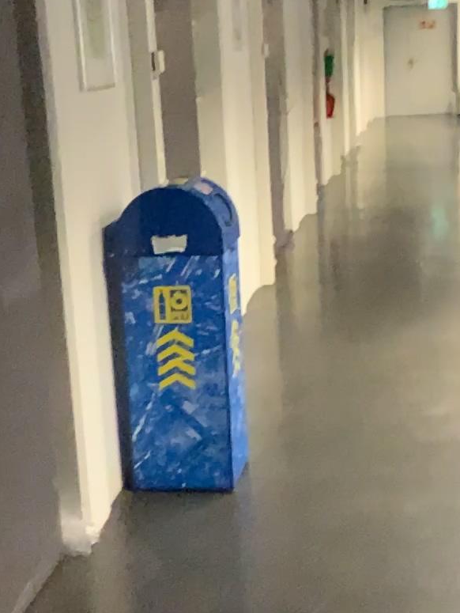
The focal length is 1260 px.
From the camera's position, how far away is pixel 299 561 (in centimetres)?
379

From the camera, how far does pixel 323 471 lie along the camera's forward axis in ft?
14.8

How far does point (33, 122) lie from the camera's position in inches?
149

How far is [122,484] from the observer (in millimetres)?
4493

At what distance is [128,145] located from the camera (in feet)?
15.4

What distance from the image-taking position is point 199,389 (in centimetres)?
439
